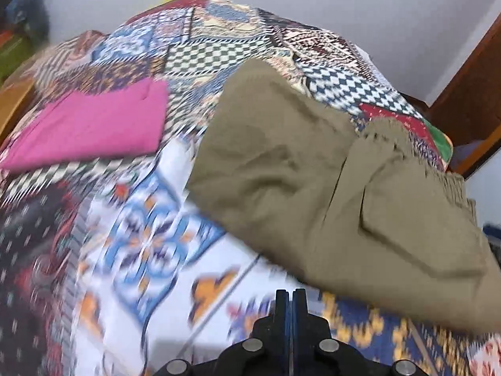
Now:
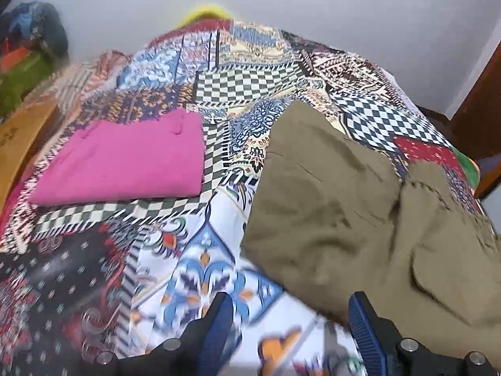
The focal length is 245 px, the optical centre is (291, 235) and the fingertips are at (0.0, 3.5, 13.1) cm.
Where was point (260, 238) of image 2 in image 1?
[203, 181]
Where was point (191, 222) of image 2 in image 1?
[144, 173]
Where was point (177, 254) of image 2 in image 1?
[126, 201]
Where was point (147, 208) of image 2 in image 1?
[107, 166]
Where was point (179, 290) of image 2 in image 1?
[121, 233]
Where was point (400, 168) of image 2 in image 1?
[362, 127]
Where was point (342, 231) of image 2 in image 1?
[288, 174]
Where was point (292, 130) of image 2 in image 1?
[244, 82]
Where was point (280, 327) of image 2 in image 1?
[216, 268]
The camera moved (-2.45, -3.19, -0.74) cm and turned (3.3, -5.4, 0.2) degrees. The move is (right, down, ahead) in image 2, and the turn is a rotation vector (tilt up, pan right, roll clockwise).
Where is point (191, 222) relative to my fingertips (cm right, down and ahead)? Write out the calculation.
In image 1: (144, 173)
Lens distortion: too large to triangulate
Depth by eye ≈ 21.3 cm
Right of the camera ≈ -9.3 cm
Down from the camera ≈ -1.2 cm
From the fingertips = (right, down, depth) - fingertips = (-9.3, -1.2, 21.3) - (0.0, 3.5, 13.1) = (-9.3, -4.7, 8.2) cm
Between the fingers? no
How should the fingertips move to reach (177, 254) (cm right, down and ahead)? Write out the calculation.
In image 1: (126, 201)
Lens distortion: too large to triangulate
Depth by eye ≈ 19.1 cm
Right of the camera ≈ -9.6 cm
Down from the camera ≈ 1.6 cm
From the fingertips = (right, down, depth) - fingertips = (-9.6, 1.6, 19.1) - (0.0, 3.5, 13.1) = (-9.6, -1.9, 6.0) cm
Between the fingers? no
